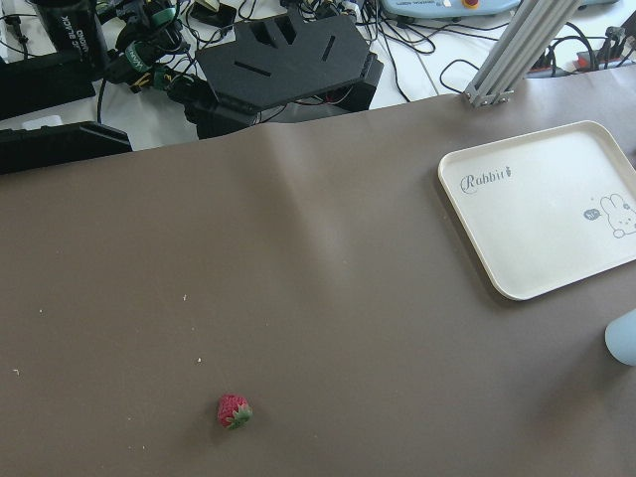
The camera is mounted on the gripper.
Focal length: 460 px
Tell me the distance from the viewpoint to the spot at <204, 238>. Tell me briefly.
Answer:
549 mm.
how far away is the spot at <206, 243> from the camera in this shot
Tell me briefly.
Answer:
Estimated at 546 mm.
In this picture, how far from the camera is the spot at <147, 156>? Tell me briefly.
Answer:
About 579 mm from the camera.
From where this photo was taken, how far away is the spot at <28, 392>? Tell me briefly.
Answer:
Maybe 456 mm.
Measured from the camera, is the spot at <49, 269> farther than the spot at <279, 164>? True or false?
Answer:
False.
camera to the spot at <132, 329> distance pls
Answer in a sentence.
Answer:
It's 495 mm away.
